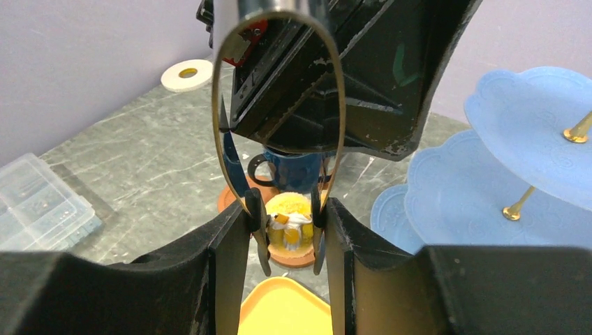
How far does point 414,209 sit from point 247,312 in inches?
8.45

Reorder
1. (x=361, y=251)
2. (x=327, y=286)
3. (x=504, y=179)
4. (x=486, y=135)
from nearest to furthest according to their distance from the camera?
(x=361, y=251), (x=486, y=135), (x=504, y=179), (x=327, y=286)

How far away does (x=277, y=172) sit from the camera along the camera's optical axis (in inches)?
16.60

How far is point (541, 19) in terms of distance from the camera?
390mm

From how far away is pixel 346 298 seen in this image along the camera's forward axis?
0.214 feet

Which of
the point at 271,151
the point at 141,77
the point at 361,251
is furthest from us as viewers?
the point at 141,77

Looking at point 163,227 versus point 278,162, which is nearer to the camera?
point 278,162

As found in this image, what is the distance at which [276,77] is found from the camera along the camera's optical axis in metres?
0.080

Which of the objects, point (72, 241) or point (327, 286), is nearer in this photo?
point (327, 286)

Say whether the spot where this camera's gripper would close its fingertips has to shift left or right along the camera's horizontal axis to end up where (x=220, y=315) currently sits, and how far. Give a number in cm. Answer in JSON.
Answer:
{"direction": "left", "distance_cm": 1.7}

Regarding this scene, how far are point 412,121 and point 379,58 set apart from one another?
35 mm

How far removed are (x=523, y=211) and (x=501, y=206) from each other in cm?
2.0

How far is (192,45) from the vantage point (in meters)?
0.743

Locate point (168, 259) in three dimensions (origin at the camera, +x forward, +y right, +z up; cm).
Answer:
(7.4, -3.2, -2.3)

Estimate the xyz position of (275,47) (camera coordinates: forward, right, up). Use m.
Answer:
(0.083, -0.007, 0.033)

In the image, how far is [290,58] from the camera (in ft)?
0.253

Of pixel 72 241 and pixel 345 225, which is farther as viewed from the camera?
pixel 72 241

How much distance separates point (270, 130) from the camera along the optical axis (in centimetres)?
9.2

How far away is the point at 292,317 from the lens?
1.093 ft

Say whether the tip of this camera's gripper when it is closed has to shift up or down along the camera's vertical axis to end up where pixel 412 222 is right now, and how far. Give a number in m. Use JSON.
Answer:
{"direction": "down", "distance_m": 0.032}

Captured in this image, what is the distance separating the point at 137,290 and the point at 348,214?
8.3 centimetres

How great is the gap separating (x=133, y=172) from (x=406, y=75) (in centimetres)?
51.4

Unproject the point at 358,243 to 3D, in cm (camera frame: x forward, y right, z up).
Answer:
(8.7, 1.6, -2.2)

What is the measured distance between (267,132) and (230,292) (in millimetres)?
52

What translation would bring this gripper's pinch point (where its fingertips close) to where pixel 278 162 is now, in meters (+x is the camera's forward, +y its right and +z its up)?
(0.250, -0.025, 0.024)

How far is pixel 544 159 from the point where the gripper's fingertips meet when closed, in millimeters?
178

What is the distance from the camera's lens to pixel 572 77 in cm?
24.9
